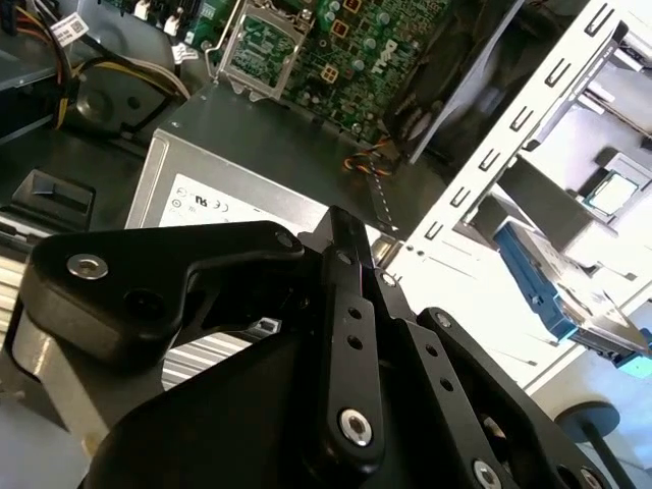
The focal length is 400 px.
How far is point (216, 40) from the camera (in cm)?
30.0
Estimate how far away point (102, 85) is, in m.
0.32
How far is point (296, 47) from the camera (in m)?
0.30
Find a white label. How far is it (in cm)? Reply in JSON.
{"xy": [71, 28], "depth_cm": 27.3}
